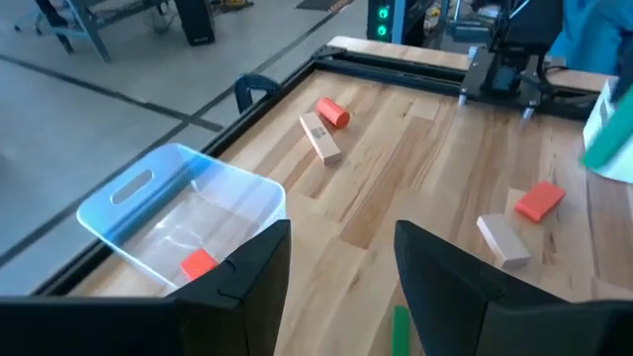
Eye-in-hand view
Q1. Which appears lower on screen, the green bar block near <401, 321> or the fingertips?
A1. the green bar block near <401, 321>

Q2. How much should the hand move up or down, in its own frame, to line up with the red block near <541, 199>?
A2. down 101 mm

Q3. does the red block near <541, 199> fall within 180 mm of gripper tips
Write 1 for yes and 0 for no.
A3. 0

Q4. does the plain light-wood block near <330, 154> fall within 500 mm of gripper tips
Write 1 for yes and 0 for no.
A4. 1

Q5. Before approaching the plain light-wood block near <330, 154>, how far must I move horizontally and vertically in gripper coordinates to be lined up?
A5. right 7 mm, then down 72 mm

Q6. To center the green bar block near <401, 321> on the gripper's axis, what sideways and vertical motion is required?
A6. right 66 mm, then down 167 mm

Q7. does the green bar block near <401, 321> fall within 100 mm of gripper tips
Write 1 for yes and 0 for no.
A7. 0

